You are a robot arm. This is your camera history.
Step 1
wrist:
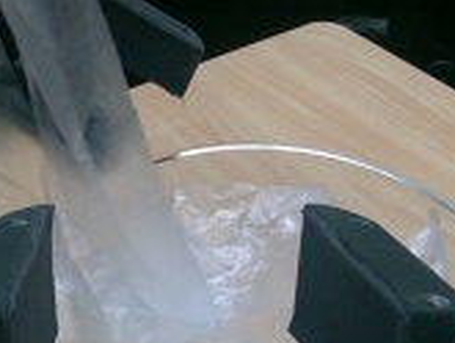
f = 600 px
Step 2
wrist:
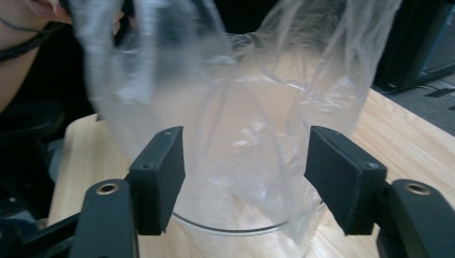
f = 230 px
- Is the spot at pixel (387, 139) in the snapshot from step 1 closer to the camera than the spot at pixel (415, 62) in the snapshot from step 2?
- yes
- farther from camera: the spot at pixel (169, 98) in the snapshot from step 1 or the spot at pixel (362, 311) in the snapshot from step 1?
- the spot at pixel (169, 98) in the snapshot from step 1
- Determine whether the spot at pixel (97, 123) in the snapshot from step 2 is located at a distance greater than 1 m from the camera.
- no
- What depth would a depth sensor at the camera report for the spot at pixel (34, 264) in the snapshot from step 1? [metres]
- about 0.080 m
